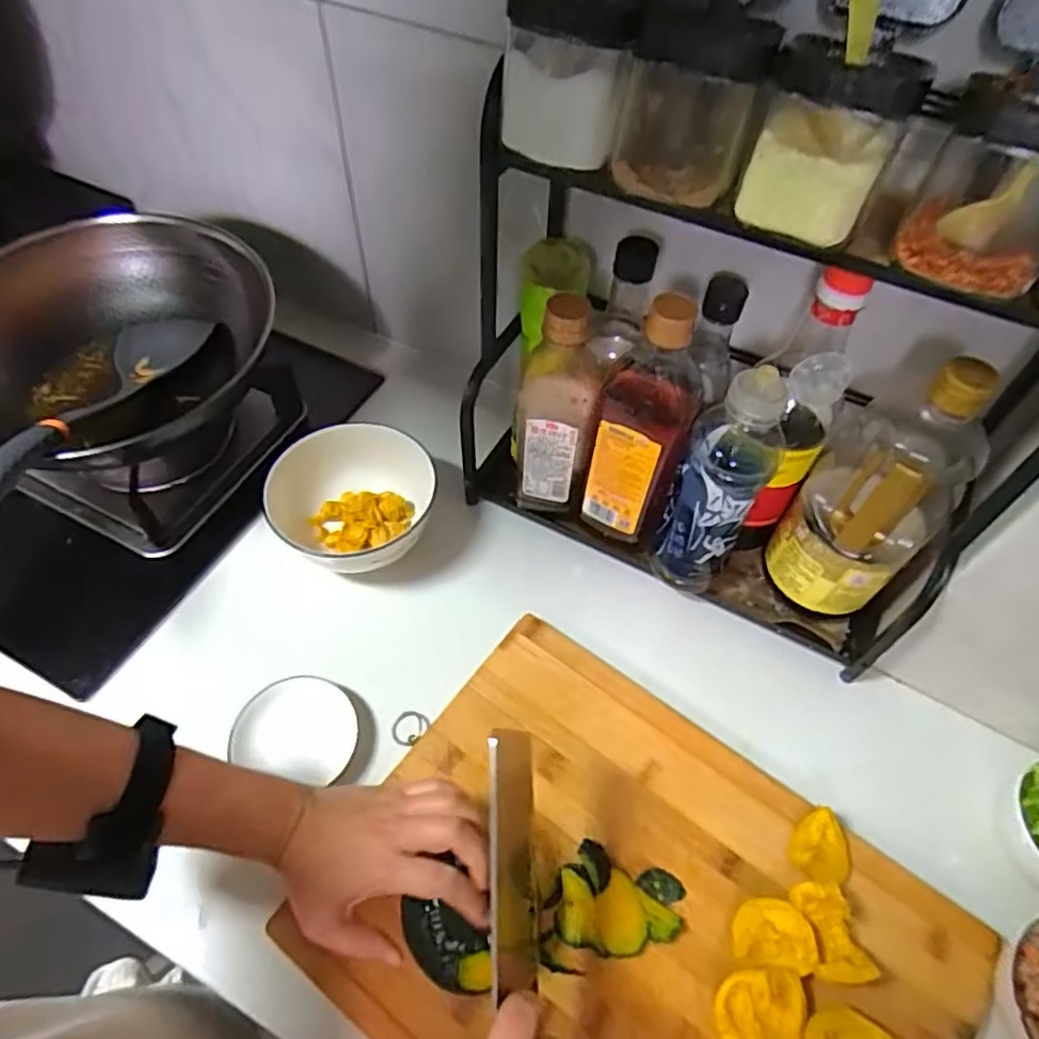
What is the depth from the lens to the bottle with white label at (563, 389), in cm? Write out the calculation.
Edge pixels: (580, 294), (530, 509)
Physical span across the line of sight ≈ 18.9 cm
Apparent span = √((580 - 530)² + (509 - 294)²) = 221 px
Focal length ≈ 680 px
Depth = focal length × physical span / apparent span = 680 × 18.9 / 221 = 58.2 cm
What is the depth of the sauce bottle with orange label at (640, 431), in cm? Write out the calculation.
Edge pixels: (689, 296), (600, 534)
Physical span across the line of sight ≈ 20.8 cm
Apparent span = √((689 - 600)² + (534 - 296)²) = 254 px
Depth = focal length × physical span / apparent span = 680 × 20.8 / 254 = 55.7 cm
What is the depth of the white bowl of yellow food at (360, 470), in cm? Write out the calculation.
Edge pixels: (262, 495), (436, 494)
Physical span across the line of sight ≈ 16.5 cm
Apparent span = √((436 - 262)² + (495 - 494)²) = 174 px
Depth = focal length × physical span / apparent span = 680 × 16.5 / 174 = 64.5 cm
